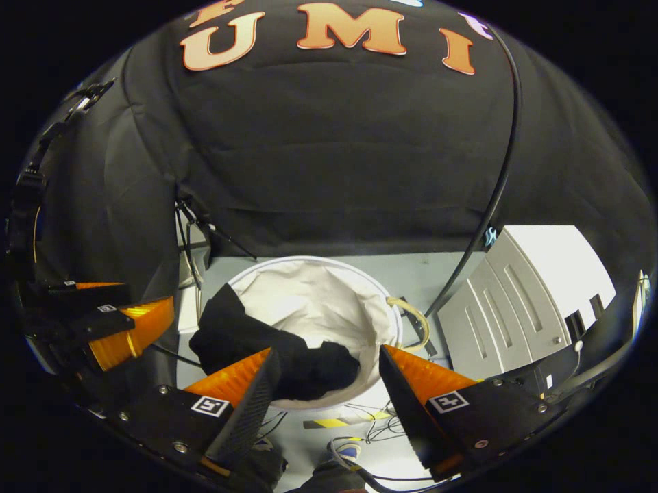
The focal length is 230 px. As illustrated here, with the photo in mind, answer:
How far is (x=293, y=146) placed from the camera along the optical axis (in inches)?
28.95

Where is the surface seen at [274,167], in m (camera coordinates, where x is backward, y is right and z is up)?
(-0.804, -0.215, 0.359)

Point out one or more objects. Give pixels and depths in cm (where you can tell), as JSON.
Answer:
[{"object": "hamper", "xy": [322, 270]}, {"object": "grey cabinet", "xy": [500, 301], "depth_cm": 44.4}]

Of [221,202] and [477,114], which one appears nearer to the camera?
[477,114]

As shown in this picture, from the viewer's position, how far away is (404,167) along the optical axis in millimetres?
793

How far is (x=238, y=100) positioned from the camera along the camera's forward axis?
57.4 centimetres

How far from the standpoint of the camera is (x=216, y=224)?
97.2cm

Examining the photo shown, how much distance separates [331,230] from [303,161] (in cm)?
40.5

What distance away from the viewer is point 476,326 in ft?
1.748

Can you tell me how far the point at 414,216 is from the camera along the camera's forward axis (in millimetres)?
996

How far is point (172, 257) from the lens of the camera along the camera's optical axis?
0.953 meters

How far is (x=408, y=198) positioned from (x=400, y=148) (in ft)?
0.877

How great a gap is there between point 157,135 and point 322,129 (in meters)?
0.649

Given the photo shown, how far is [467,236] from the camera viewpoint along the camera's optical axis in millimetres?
1103

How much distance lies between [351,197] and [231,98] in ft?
2.228

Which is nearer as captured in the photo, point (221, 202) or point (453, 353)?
point (453, 353)

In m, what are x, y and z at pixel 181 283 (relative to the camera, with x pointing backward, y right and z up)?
(-1.074, -0.872, -0.247)

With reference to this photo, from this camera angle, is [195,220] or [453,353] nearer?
[453,353]
